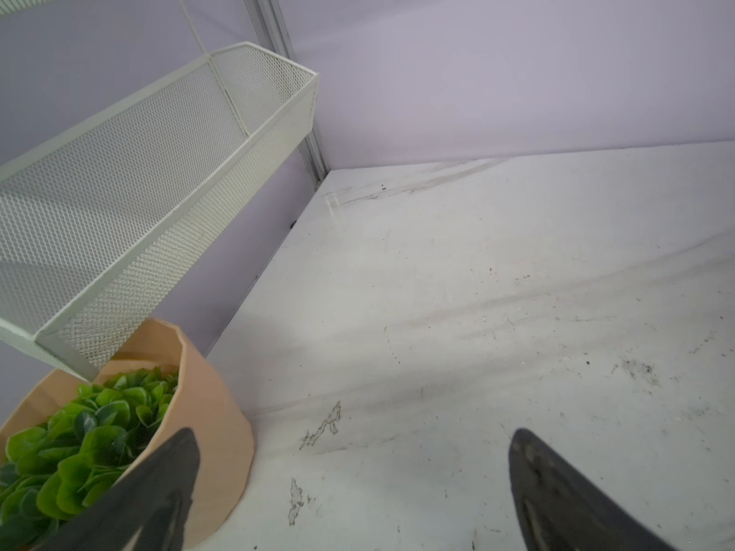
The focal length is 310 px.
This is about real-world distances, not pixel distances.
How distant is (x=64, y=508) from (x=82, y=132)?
0.858 feet

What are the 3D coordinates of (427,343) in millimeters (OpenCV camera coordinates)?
(57, 61, 301)

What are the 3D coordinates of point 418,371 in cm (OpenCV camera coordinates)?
(4.5, 8.2, 28.4)

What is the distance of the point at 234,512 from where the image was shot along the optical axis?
244 millimetres

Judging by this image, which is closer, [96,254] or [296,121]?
[96,254]

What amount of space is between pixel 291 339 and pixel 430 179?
1.014 feet

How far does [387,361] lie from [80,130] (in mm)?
329

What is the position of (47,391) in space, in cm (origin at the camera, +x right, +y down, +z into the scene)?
(-23.4, 8.0, 21.7)

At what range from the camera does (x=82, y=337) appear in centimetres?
16.7

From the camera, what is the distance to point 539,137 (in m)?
0.468

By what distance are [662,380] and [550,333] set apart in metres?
0.075

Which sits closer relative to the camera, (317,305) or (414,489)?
(414,489)

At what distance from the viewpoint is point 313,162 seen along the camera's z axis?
23.76 inches

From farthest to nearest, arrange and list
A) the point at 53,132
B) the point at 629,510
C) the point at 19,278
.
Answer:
the point at 53,132
the point at 19,278
the point at 629,510

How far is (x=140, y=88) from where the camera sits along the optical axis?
303mm

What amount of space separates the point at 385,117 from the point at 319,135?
0.450 ft

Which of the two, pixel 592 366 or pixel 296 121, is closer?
pixel 592 366

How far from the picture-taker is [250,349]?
351 mm

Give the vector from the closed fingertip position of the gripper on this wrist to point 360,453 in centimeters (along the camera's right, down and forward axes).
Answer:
(-0.3, 8.6, 15.5)

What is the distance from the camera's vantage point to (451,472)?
228mm

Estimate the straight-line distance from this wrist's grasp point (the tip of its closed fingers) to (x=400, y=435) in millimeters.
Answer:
176

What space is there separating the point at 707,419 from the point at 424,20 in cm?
48.1

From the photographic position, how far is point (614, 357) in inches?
9.96

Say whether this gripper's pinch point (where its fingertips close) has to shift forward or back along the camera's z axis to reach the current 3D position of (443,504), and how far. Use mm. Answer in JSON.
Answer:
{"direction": "forward", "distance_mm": 121}

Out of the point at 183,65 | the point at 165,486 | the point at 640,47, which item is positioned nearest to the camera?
the point at 165,486

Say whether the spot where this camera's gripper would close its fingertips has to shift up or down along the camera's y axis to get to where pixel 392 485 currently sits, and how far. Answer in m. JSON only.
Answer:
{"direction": "down", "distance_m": 0.096}

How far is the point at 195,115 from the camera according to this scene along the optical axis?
344 mm
